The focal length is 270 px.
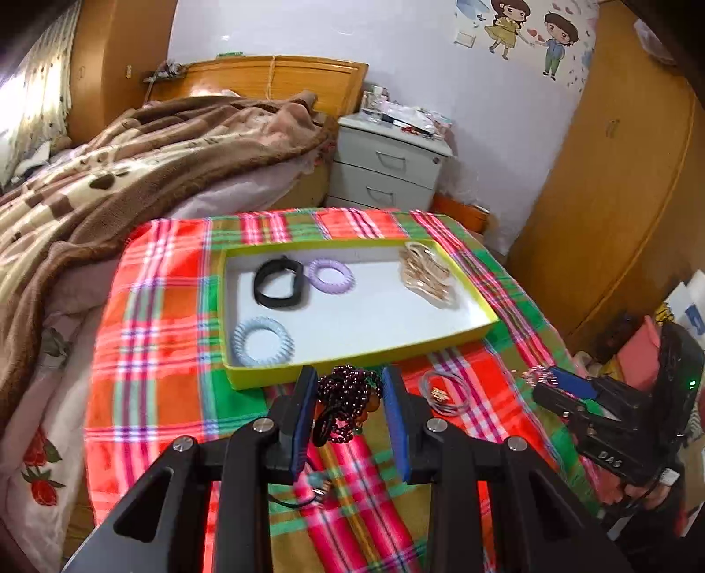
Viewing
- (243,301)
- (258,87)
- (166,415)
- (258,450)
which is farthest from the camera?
(258,87)

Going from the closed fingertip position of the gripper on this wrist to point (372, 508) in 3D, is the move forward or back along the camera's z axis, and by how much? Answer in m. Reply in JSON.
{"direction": "forward", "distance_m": 0.023}

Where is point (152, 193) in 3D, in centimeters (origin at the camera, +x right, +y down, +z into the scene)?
(-35.9, -20.1, 37.1)

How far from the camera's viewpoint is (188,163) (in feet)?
1.43

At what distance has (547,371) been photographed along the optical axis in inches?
7.91

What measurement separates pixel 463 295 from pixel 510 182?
123.8 centimetres

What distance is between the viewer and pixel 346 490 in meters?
0.16

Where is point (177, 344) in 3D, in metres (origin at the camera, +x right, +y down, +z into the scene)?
(-0.155, 0.038, 0.208)

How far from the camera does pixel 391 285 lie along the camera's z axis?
320 millimetres

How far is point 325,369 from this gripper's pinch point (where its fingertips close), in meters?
0.08

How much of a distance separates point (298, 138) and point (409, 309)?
68.9cm

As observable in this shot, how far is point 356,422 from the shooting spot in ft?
0.35

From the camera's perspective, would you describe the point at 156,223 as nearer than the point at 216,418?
No

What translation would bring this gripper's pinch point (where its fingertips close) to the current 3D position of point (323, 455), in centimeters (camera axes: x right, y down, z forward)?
(-1.8, 7.8, 4.7)

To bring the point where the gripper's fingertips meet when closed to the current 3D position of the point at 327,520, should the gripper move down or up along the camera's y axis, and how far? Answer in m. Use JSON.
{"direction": "down", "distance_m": 0.116}

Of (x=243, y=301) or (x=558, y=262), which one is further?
(x=558, y=262)

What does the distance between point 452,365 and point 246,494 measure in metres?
0.25

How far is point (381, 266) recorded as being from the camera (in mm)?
342

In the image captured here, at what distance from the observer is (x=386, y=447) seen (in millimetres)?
190

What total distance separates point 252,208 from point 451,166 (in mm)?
894

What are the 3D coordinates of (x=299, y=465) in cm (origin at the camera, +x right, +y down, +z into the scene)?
(-1.4, 4.6, 6.6)

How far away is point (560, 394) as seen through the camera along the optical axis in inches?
6.13

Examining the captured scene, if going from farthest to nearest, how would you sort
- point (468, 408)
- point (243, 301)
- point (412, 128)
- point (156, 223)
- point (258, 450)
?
1. point (412, 128)
2. point (156, 223)
3. point (243, 301)
4. point (468, 408)
5. point (258, 450)

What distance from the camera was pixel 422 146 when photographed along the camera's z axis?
0.78 meters

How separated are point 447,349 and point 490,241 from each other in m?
1.37

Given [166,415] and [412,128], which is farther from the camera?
[412,128]

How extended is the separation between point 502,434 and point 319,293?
0.24m
